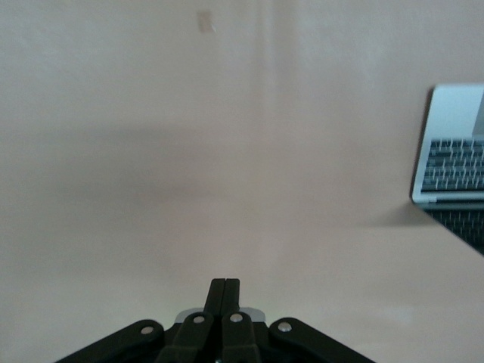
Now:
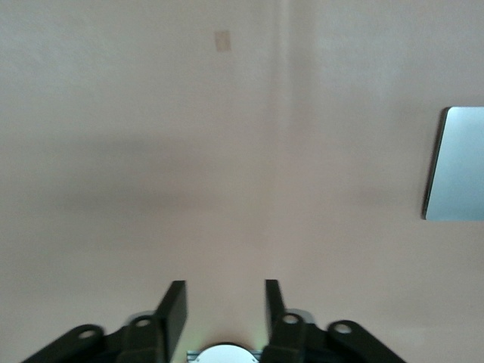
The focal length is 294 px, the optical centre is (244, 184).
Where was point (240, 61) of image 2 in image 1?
[223, 42]
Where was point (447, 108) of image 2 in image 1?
[433, 86]
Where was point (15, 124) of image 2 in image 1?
[5, 108]
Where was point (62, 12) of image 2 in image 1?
out of view
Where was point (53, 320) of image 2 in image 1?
[53, 298]
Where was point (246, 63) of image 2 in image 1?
[229, 44]
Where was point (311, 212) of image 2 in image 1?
[298, 193]
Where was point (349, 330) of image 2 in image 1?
on the gripper
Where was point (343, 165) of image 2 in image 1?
[329, 145]
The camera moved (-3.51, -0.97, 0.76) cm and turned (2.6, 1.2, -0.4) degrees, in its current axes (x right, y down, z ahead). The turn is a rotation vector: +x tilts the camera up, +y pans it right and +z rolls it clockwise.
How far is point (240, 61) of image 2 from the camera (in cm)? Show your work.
Match in image 1: (223, 42)
Lens distortion: small
Corrected for the turn = (223, 42) rotated by (-2.6, -1.2, 0.4) degrees = (218, 58)
Parallax in x = 218 - 240 = -22 px
Pixels from centre = 218 - 244 = -26 px
Depth = (focal length × move right - pixels from centre × move ahead) / parallax = (294 × (-3.51) - (-26) × 0.76) / (-22) = (-1031.94 - (-19.76)) / (-22) = -1012.18 / (-22) = 46.0 cm
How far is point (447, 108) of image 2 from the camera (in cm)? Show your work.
Match in image 1: (433, 86)
Lens distortion: small
Corrected for the turn = (433, 86) rotated by (-2.6, -1.2, 0.4) degrees = (423, 103)
Parallax in x = 423 - 447 = -24 px
Pixels from centre = 423 - 244 = 179 px
Depth = (focal length × move right - pixels from centre × move ahead) / parallax = (294 × (-3.51) - 179 × 0.76) / (-24) = (-1031.94 - 136.04) / (-24) = -1167.98 / (-24) = 48.7 cm
